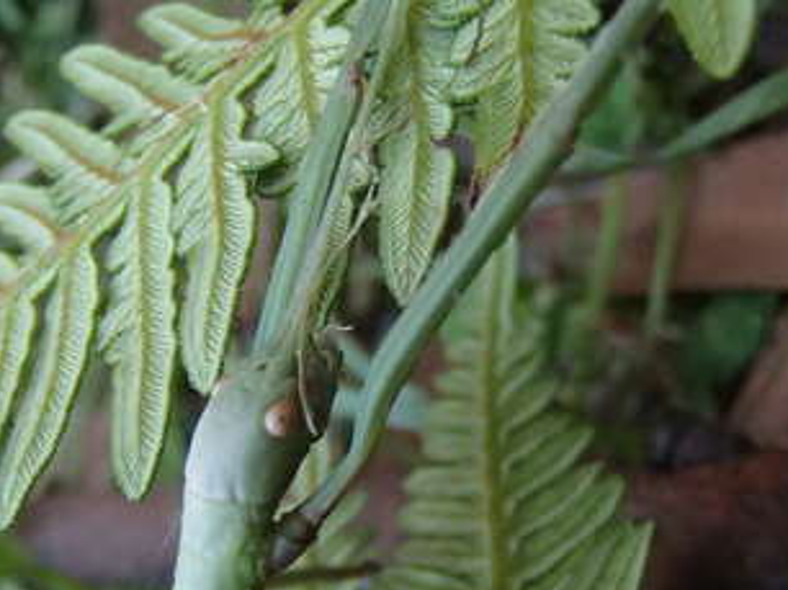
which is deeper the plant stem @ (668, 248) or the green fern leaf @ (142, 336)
the plant stem
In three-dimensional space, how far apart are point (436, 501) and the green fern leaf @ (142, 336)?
24 mm
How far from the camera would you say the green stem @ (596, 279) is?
184 mm
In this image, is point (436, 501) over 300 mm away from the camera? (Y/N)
N
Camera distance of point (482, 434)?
135 mm
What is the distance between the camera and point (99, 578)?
204 mm
